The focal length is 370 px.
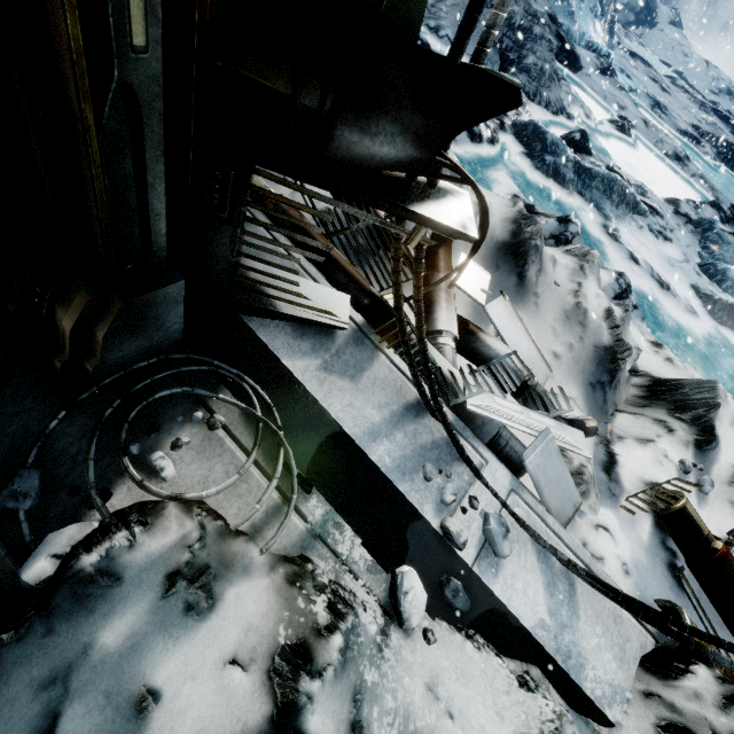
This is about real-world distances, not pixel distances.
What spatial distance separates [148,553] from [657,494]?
321 centimetres

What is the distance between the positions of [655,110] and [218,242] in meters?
29.3

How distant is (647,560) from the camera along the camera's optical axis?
2508 mm

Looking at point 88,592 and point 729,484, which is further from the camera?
point 729,484

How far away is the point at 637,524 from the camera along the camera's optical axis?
2.68 meters

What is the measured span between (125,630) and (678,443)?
422cm

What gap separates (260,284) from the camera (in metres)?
1.75

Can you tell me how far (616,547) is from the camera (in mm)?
2439

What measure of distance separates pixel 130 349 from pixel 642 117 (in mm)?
22531

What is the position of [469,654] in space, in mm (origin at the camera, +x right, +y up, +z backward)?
(408, -1143, -1460)

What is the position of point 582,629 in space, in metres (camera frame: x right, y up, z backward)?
(1.05, -1.28, -1.80)

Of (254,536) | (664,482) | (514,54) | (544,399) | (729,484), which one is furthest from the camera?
(514,54)

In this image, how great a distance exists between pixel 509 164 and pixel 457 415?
7776 millimetres

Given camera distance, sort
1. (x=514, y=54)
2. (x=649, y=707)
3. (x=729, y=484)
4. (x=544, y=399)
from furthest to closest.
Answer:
1. (x=514, y=54)
2. (x=729, y=484)
3. (x=544, y=399)
4. (x=649, y=707)

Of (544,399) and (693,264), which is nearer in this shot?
(544,399)

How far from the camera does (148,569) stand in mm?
1096

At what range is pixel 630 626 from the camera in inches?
75.6

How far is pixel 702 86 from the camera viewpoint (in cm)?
5053

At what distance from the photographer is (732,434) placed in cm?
346

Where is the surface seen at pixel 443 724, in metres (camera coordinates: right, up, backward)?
(0.27, -1.26, -1.29)

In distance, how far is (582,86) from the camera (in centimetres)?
1575

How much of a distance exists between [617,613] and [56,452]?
2.68 m
